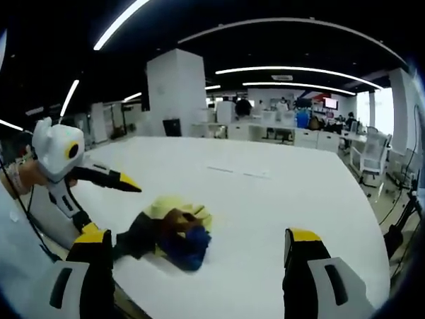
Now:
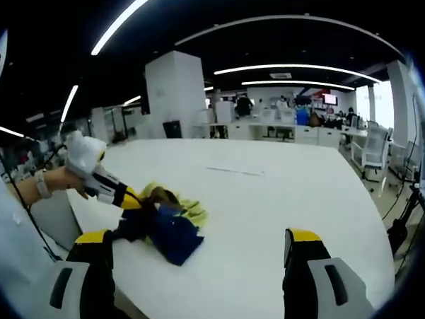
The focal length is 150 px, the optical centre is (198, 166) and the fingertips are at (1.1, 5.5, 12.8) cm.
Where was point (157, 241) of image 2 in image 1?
[164, 246]
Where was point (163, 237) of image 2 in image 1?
[170, 241]
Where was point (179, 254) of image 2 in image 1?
[186, 259]
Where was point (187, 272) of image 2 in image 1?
[193, 276]
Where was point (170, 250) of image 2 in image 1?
[177, 255]
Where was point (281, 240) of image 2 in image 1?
[281, 240]
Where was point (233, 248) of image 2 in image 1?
[238, 252]
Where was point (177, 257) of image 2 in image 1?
[184, 262]
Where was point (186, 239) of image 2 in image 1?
[192, 243]
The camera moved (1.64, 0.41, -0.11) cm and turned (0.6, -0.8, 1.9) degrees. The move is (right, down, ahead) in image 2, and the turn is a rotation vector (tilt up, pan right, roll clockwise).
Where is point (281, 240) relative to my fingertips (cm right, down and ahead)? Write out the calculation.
Same point in image 1: (281, 240)
Lens distortion: too large to triangulate
Depth by eye ~ 25.8 cm
Right of the camera ~ 17.8 cm
Down from the camera ~ 15.9 cm
Offset = (right, down, depth) - fingertips = (17.8, 15.9, 25.8) - (1.1, 5.5, 12.8) = (16.7, 10.4, 13.0) cm
If I closed now, would that point be between the fingertips? no
